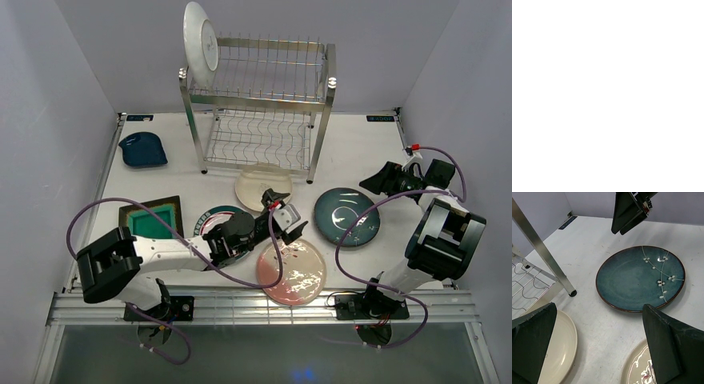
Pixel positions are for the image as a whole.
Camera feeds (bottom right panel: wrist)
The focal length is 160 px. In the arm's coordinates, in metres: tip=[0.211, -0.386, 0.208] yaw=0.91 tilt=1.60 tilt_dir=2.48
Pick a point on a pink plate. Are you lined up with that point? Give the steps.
Pink plate: pixel (639, 368)
Where the gripper would land if lowered straight down: (624, 362)
Error right in the image ≈ 0.025 m
Error up in the image ≈ -0.010 m
Image right, in the arm's axes = (cos(yaw), sin(yaw)) = (cos(0.91), sin(0.91)) = (0.614, 0.790)
Image up, in the arm's axes = (-sin(yaw), cos(yaw)) = (-0.790, 0.614)
Move = error right * image right + error up * image up = 0.025 * (0.614, 0.790) + (-0.010) * (-0.790, 0.614) = (0.023, 0.014) m
New position = tip + move = (0.211, -0.386) + (0.023, 0.014) = (0.234, -0.372) m
Length of the move = sqrt(0.023^2 + 0.014^2) = 0.027 m
Lined up (within 0.02 m)? 0.027 >= 0.02, so no
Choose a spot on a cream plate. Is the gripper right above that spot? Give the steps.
Cream plate: pixel (561, 340)
Where the gripper would land if lowered straight down: (624, 362)
Error right in the image ≈ -0.142 m
Error up in the image ≈ 0.059 m
Image right, in the arm's axes = (cos(yaw), sin(yaw)) = (cos(0.91), sin(0.91)) = (0.614, 0.790)
Image up, in the arm's axes = (-sin(yaw), cos(yaw)) = (-0.790, 0.614)
Move = error right * image right + error up * image up = -0.142 * (0.614, 0.790) + 0.059 * (-0.790, 0.614) = (-0.134, -0.076) m
New position = tip + move = (0.211, -0.386) + (-0.134, -0.076) = (0.077, -0.462) m
Length of the move = sqrt((-0.134)^2 + (-0.076)^2) = 0.154 m
Lined up (within 0.02 m)? 0.154 >= 0.02, so no
